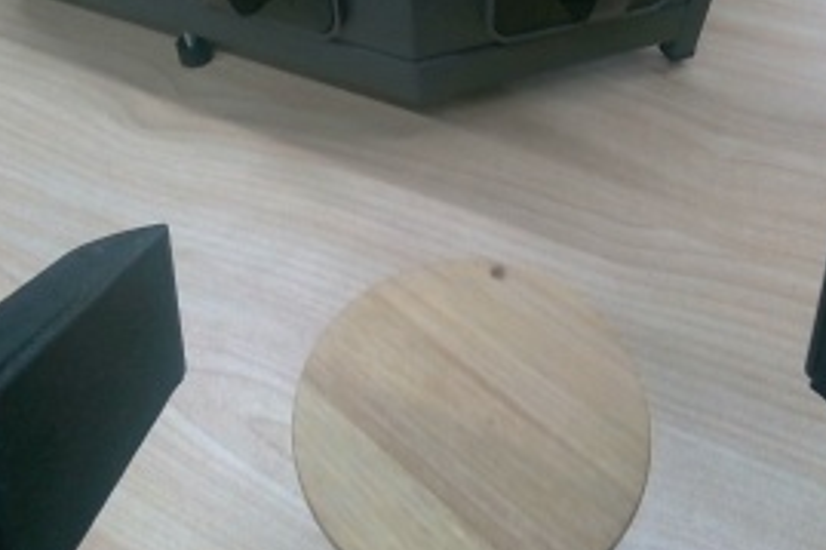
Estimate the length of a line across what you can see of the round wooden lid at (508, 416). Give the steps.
Real span ≈ 6.4 cm
Edges: (296, 416), (649, 416)
Span in pixels = 649 − 296 = 353 px
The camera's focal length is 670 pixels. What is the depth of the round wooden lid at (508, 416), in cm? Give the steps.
Distance from the camera = focal length × real span / span in pixels = 670 × 6.4 / 353 = 12.1 cm
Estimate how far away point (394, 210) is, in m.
0.26
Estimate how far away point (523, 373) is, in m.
0.13
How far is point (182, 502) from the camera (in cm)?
19.4
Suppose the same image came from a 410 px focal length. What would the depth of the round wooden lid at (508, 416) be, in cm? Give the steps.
Distance from the camera = focal length × real span / span in pixels = 410 × 6.4 / 353 = 7.4 cm
